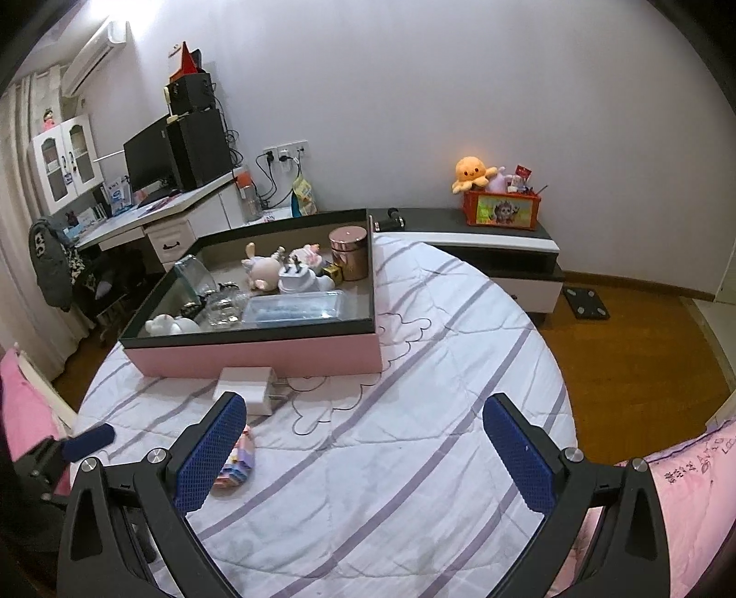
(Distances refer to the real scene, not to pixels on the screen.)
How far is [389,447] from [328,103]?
136.7cm

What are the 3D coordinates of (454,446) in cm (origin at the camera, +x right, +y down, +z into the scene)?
(6.3, 9.1, 17.6)

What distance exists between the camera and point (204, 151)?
1.00 m

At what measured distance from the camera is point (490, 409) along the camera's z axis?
0.10 meters

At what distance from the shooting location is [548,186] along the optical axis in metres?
1.08

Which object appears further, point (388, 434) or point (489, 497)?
point (388, 434)

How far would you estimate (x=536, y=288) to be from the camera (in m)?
1.04

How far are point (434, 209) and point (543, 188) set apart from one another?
582 mm

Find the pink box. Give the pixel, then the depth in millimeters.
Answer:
(257, 354), 222 millimeters

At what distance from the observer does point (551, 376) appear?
204 millimetres

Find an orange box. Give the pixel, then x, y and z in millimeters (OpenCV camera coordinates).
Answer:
(502, 209), at (582, -444, 1030)

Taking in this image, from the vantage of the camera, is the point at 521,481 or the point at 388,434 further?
the point at 388,434

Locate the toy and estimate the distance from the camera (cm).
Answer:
(237, 464), 16.5 cm

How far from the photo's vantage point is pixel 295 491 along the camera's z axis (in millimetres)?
164

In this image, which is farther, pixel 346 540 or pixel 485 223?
pixel 485 223

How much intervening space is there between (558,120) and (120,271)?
2.57m

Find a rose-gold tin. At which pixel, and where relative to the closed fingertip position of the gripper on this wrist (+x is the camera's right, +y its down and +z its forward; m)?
(348, 250), offset (-0.017, -0.110, 0.183)

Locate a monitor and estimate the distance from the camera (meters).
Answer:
(147, 161), 1.109 meters

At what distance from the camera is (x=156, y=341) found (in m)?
0.22

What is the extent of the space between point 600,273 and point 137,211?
2.77 meters

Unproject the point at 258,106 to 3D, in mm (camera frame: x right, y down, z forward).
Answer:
(-514, -1032, 1044)

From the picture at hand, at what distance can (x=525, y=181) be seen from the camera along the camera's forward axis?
105.4cm
